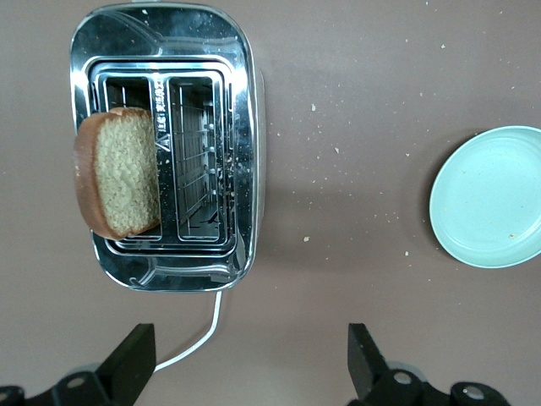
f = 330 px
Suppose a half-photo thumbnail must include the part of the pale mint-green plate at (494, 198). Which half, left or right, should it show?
right

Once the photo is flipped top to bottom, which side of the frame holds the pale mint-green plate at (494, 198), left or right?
right

